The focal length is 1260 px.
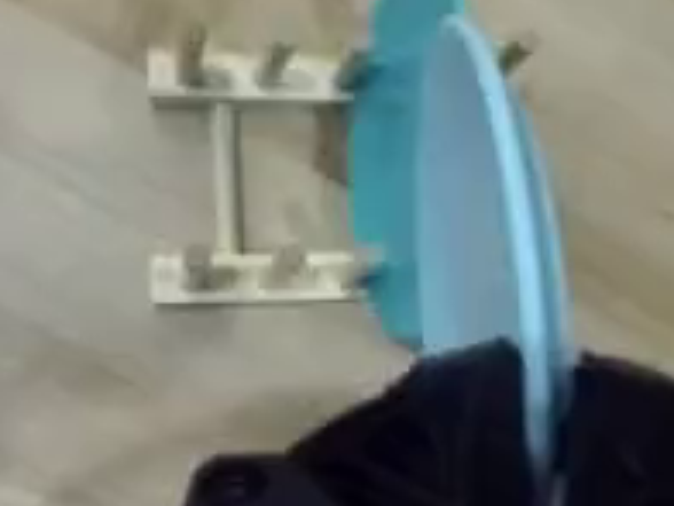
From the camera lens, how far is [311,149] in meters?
0.445

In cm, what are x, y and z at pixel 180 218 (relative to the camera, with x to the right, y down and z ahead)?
(-5.1, -1.1, 43.7)

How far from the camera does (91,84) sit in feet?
1.440

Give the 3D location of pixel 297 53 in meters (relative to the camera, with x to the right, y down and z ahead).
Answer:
(-0.012, -0.069, 0.448)

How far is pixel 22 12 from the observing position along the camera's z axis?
43.9 centimetres

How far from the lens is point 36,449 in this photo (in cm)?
42.3

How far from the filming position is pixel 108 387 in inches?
16.84

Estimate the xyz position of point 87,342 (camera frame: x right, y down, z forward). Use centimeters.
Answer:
(-8.0, 3.0, 42.9)

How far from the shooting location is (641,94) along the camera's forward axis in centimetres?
46.5

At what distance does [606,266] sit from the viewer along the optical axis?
0.455 meters

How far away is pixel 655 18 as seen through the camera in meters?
0.469

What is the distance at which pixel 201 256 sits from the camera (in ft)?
1.393
